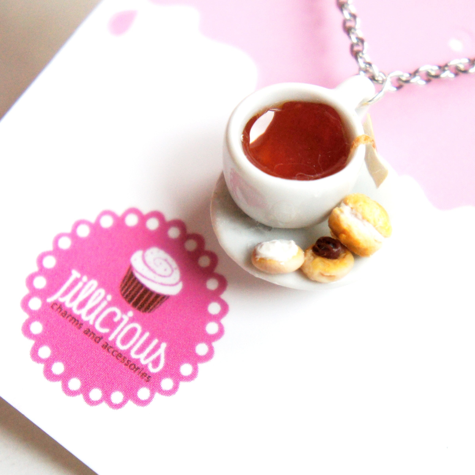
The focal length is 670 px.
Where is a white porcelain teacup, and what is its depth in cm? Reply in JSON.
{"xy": [284, 191], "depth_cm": 8.0}
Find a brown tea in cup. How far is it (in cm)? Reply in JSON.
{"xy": [297, 140], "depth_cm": 8.6}
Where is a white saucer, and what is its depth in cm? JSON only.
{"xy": [255, 232], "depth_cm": 8.9}
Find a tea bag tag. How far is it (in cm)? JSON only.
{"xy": [374, 157], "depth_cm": 8.9}
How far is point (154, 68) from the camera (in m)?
0.106
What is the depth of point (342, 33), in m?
0.108
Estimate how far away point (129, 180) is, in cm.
10.0
